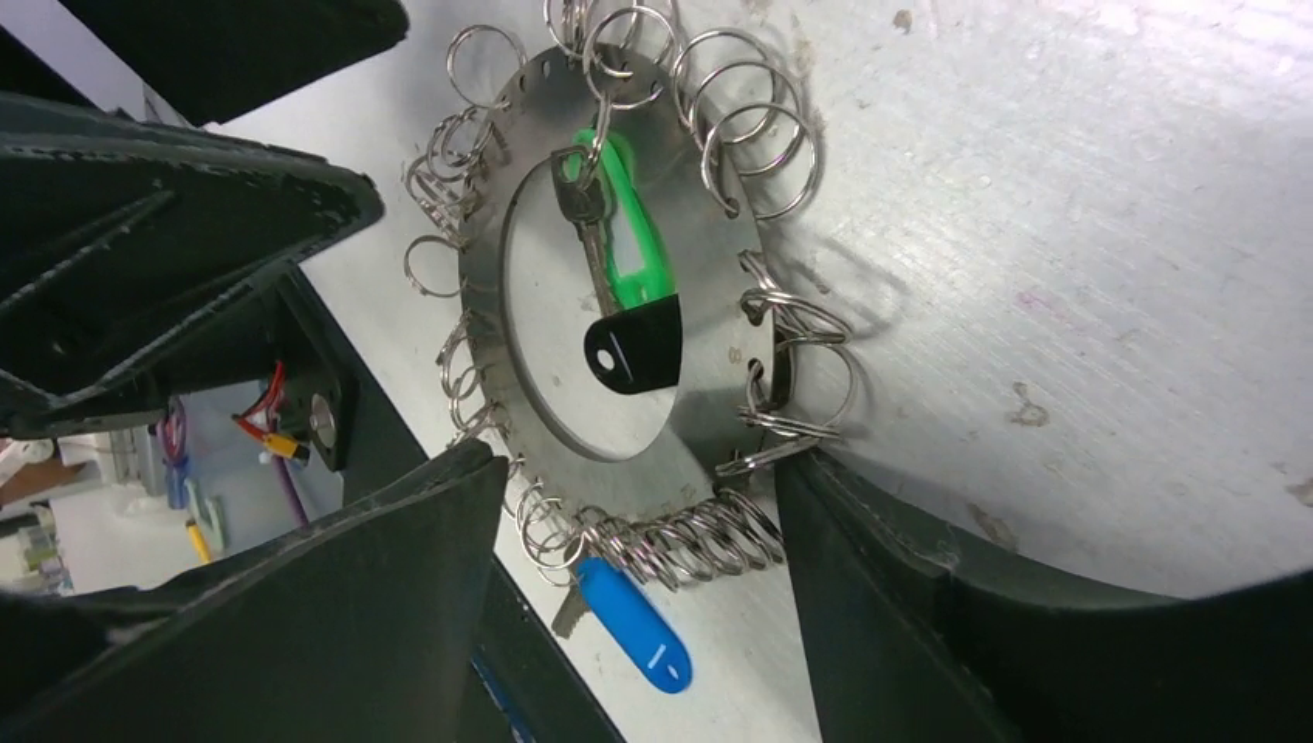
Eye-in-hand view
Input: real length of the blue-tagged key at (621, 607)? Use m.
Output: 0.050 meters
